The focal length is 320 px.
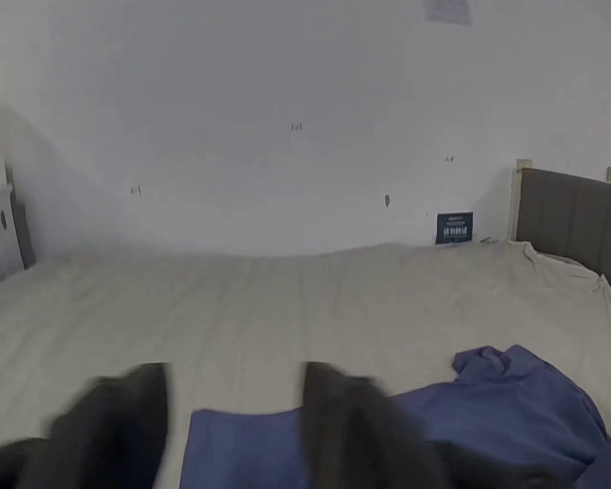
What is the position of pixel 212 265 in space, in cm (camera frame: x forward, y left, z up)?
(105.1, 30.9, -7.3)

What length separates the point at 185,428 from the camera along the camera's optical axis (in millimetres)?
401

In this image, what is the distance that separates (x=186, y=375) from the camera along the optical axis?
515mm

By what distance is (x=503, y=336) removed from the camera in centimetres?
61.2

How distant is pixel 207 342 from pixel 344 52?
1.053 m

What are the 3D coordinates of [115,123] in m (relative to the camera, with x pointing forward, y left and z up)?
(1.033, 0.719, 0.474)

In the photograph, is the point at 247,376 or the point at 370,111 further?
the point at 370,111

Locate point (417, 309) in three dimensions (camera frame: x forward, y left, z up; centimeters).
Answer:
(75.4, -27.3, -15.6)

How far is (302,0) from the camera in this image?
0.967 meters

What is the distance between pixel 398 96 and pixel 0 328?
1464 millimetres

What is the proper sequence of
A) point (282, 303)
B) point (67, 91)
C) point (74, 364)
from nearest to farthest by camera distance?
point (74, 364), point (282, 303), point (67, 91)

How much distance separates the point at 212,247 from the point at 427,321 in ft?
2.721

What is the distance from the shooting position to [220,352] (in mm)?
586

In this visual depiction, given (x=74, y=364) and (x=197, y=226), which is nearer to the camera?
(x=74, y=364)

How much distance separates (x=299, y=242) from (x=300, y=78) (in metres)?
0.607

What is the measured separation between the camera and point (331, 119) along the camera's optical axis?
1.114 m

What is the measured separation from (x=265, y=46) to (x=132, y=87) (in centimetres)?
52.7

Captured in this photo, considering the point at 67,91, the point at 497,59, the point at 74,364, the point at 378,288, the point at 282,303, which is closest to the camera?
the point at 74,364

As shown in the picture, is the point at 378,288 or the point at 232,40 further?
the point at 232,40

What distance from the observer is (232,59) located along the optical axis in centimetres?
101.3

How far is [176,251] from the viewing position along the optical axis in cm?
120.0

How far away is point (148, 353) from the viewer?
55.8 centimetres

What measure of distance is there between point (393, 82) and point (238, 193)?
720mm
